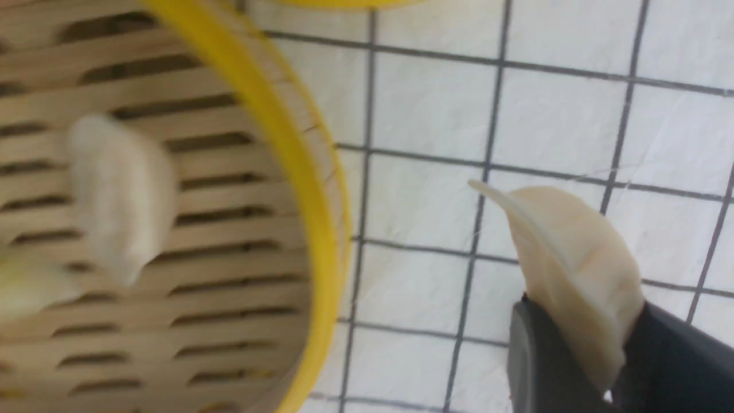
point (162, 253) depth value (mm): 201
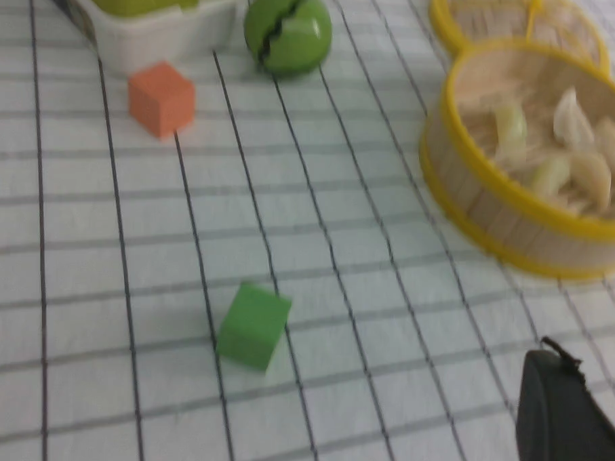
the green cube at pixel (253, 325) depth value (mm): 390
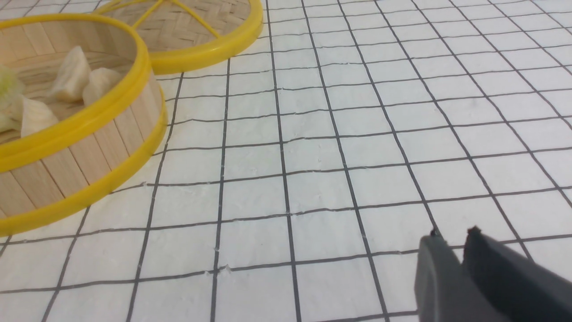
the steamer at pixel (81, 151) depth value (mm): 278
